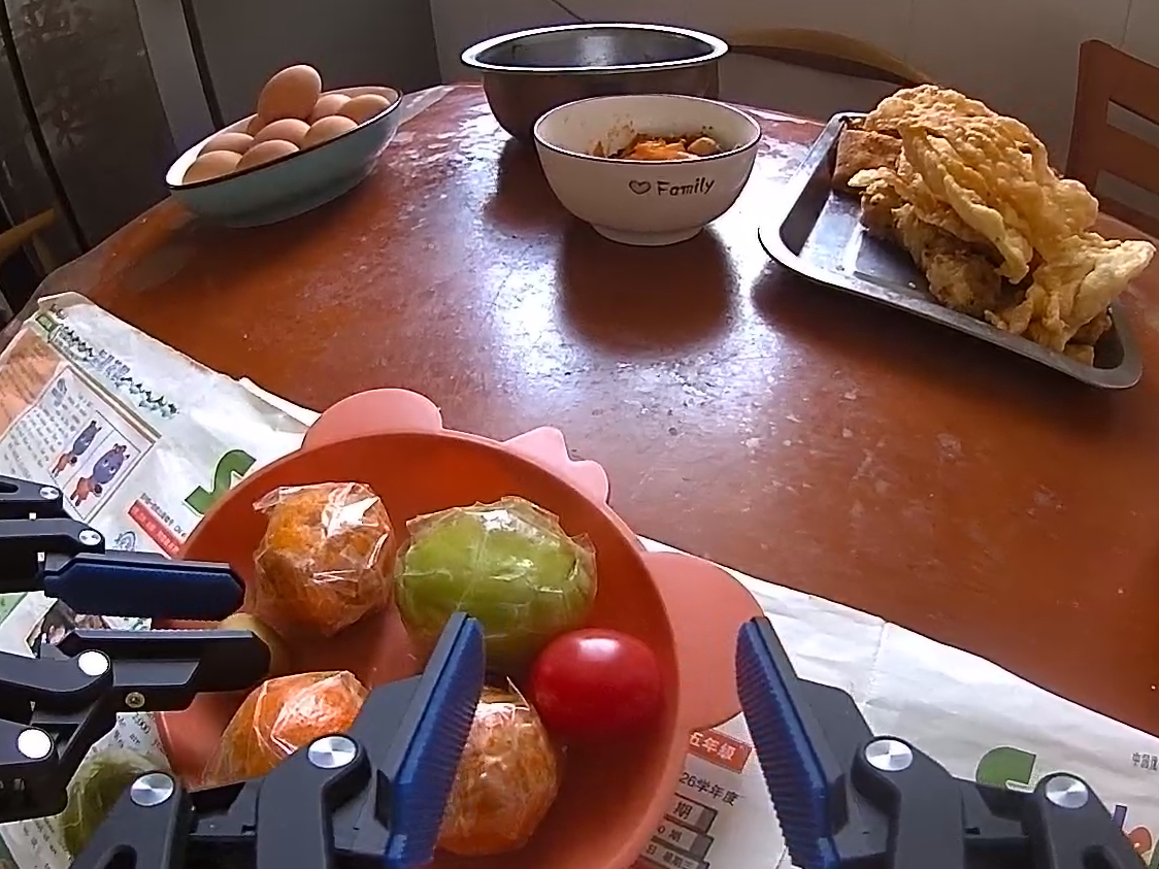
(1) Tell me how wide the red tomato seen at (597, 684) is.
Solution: 2.9 cm
